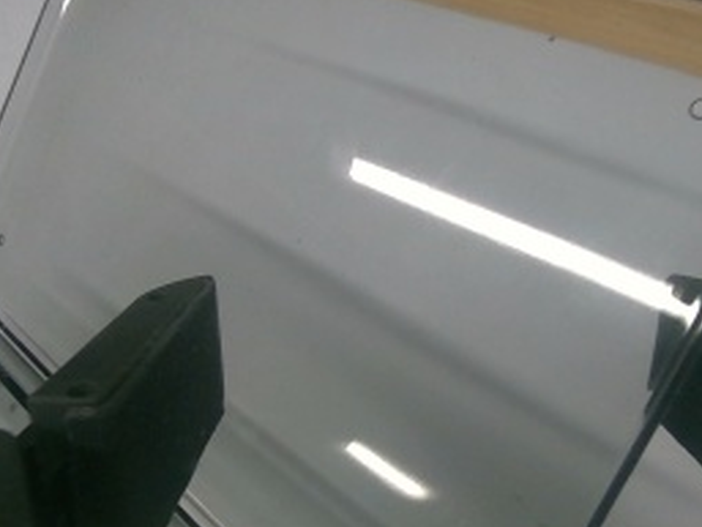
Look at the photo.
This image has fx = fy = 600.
> distance the lid seen at (370, 260) and the spot at pixel (127, 118)
In centimeters, please.
Around 14.6 centimetres.
> What's the distance to the spot at pixel (378, 121) from the camera position (centimeters)?
Around 23.2 centimetres.
> How much distance separates the camera from the lid seen at (370, 260) (centimeters)?
Around 19.8 centimetres.
> which one closer to camera, the spot at pixel (580, 75) or the spot at pixel (320, 487)?
The spot at pixel (320, 487).
> What margin of depth does the spot at pixel (495, 380) have over the spot at pixel (66, 487) (centimeters)?
Around 10.1 centimetres.
> Depth estimate for the spot at pixel (118, 17), please. In centimeters, please.
Around 32.4 centimetres.
> How far is the spot at pixel (118, 17) from the spot at pixel (580, 75) (centimeters)?
Around 24.3 centimetres.
